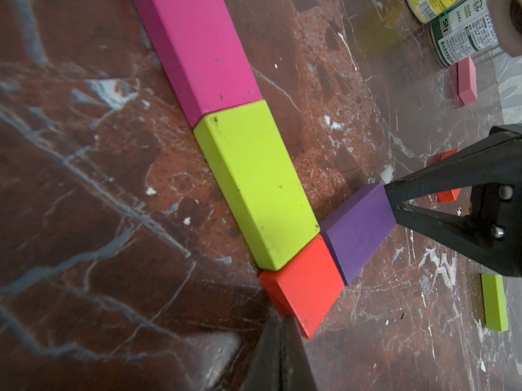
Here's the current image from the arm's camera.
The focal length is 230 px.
Prompt: How far away along the pointing direction is the lime green block @ (239, 138) from the gripper fingertips?
Response: 0.023 meters

Prompt: Could you tell me how far to the left or right the magenta block @ (189, 27) is from the fingers?
A) right 0.032 meters
B) left 0.032 meters
Response: B) left 0.032 meters

Prompt: How far in front of the end effector tip, along its axis, is the purple block @ (357, 227)?
A) 0.040 meters
B) 0.022 meters
Response: A) 0.040 meters

Prompt: How far off is the red corner block @ (303, 288) from the hand's fingertips?
Response: 0.019 meters

